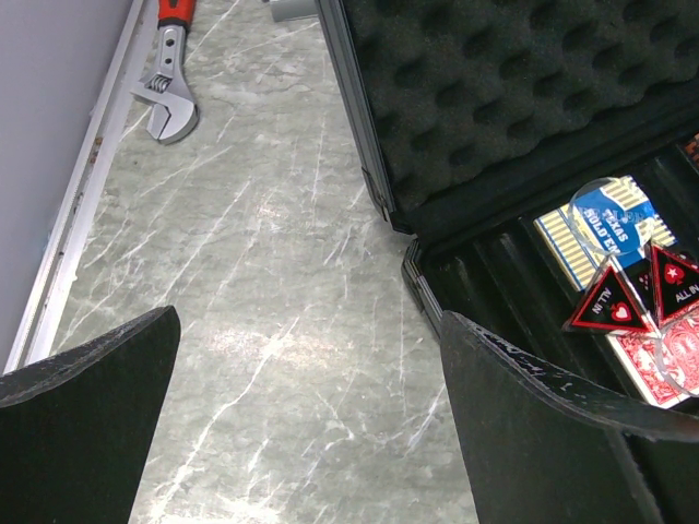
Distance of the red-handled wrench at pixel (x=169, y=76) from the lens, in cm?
44.1 cm
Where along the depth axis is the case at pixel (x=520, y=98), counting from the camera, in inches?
13.4 in
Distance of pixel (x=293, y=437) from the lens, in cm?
36.6 cm
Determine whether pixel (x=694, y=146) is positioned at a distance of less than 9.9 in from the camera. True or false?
False
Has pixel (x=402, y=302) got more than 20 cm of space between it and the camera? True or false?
True
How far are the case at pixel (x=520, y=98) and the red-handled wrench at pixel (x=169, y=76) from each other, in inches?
12.4 in
